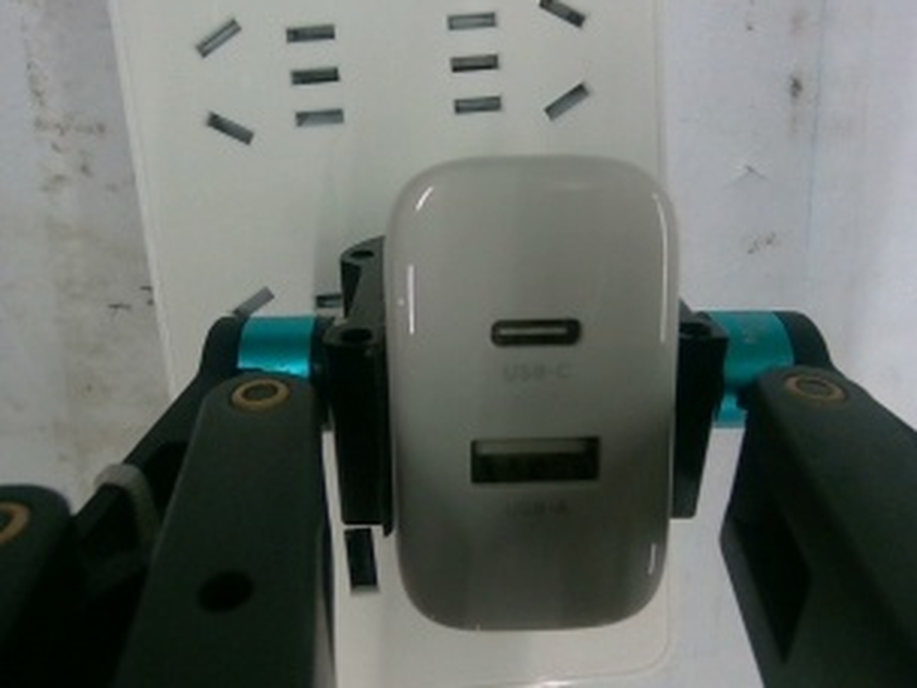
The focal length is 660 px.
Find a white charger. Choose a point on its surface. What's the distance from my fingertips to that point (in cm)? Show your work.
Where the fingertips would meet: pixel (497, 363), depth ≈ 11.2 cm
White charger: pixel (532, 239), depth ≈ 5.6 cm
Forward = object depth − fingertip depth = 5.6 − 11.2 = -5.6 cm
Right of the fingertips ≈ -0.1 cm
Down from the fingertips ≈ -1.4 cm
Distance = √(forward² + right² + down²) = √((-5.6)² + (-0.1)² + (-1.4)²) = 5.8 cm
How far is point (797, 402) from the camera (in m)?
0.065
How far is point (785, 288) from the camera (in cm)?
14.1
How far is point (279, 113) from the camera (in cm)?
10.4
